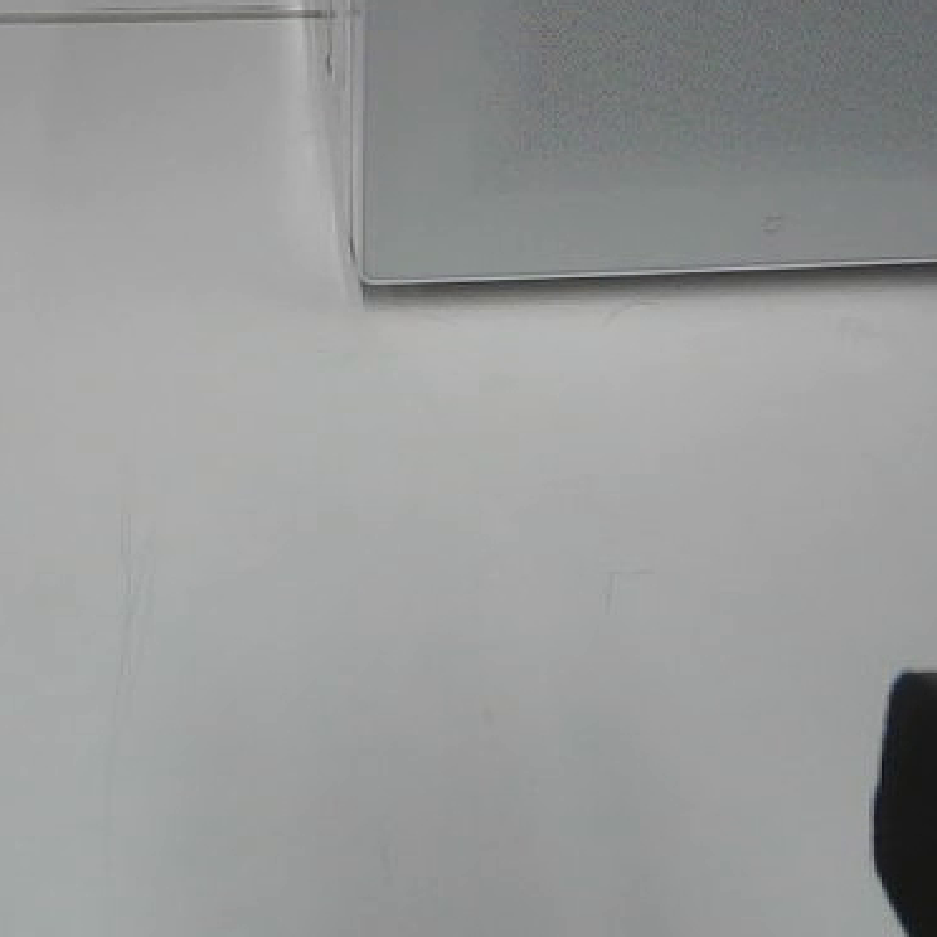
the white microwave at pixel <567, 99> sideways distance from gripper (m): right 0.07
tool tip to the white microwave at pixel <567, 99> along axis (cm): 39
